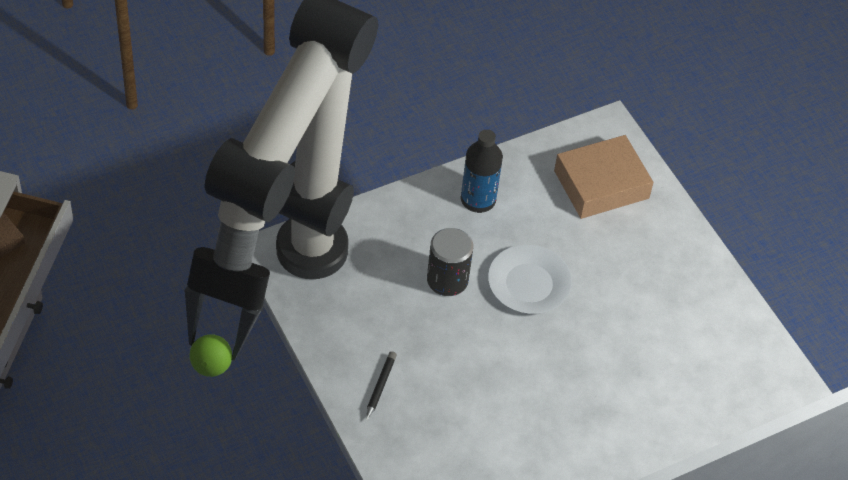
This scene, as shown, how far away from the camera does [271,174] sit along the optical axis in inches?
108.52

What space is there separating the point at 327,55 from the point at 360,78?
176.7cm

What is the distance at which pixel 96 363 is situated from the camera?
4.013 metres

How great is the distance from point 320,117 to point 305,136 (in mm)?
59

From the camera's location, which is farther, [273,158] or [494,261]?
[494,261]

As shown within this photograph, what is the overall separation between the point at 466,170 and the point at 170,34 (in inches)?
63.27

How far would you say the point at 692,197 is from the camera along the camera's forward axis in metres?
4.389

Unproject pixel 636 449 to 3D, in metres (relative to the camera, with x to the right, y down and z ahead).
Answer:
(0.353, 0.348, 3.015)

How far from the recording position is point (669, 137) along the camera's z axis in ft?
14.752

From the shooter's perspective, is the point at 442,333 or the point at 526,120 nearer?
the point at 442,333

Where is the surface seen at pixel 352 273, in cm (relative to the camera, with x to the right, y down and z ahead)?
(-12.6, 5.9, 318.9)

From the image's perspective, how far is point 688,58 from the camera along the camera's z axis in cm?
465.5

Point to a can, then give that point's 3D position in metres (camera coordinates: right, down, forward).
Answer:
(449, 261), at (0.043, 0.037, 3.085)

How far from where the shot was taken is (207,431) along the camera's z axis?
3.930 meters

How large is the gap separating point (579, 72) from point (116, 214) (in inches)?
48.27

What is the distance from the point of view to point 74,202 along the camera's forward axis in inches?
168.06

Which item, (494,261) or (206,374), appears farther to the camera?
(494,261)

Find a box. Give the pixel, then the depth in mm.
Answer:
(603, 176), 3286 mm

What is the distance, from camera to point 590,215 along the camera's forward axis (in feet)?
10.803
